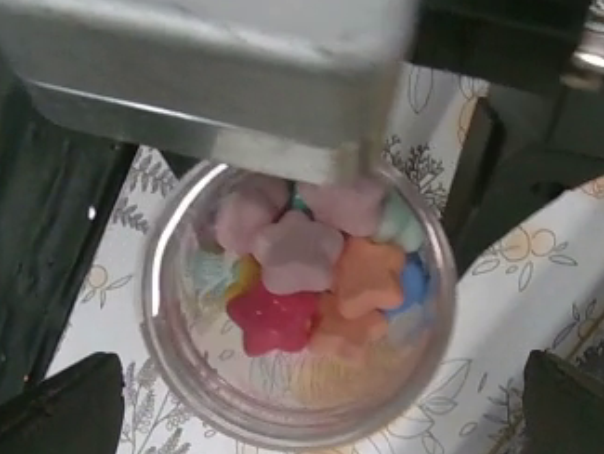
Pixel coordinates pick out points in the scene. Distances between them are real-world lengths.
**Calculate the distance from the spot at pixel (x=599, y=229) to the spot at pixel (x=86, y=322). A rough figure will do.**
19 centimeters

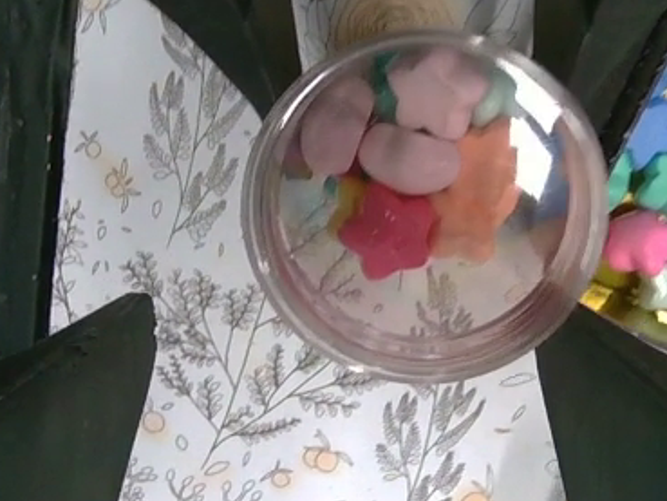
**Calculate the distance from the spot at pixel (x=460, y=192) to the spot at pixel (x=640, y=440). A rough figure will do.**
9 centimeters

